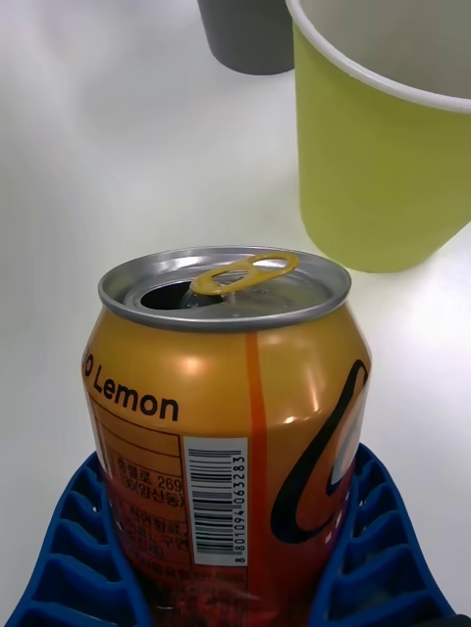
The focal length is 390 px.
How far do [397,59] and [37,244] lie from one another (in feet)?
1.351

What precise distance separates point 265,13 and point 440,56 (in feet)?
0.661

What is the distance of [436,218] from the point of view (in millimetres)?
281

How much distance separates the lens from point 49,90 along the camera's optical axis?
1.728 feet

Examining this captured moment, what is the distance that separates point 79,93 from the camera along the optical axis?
523mm

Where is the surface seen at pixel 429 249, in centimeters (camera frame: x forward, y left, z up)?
(34.4, -17.7, 6.0)

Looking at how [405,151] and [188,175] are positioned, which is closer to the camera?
[405,151]

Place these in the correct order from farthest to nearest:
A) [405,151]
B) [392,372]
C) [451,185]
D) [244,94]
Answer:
[244,94] > [392,372] > [451,185] > [405,151]

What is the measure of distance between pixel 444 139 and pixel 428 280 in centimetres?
21.7

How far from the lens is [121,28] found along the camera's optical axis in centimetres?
56.4

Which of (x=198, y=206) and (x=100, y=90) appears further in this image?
(x=100, y=90)

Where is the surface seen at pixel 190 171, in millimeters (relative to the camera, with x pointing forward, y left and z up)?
(467, 49, 176)

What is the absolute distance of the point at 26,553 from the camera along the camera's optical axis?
1.081ft

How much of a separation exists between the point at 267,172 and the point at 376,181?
0.726 ft

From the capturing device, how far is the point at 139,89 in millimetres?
520

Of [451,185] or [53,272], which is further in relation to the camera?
[53,272]

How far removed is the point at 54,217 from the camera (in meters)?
0.453

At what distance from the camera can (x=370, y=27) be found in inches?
12.39

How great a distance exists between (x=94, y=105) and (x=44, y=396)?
0.388m

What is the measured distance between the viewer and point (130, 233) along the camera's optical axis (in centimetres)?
44.2

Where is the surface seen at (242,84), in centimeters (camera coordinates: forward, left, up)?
(50.5, -1.5, 30.7)

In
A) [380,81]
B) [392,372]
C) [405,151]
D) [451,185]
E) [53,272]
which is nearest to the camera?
[380,81]

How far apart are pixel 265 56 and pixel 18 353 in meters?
0.452
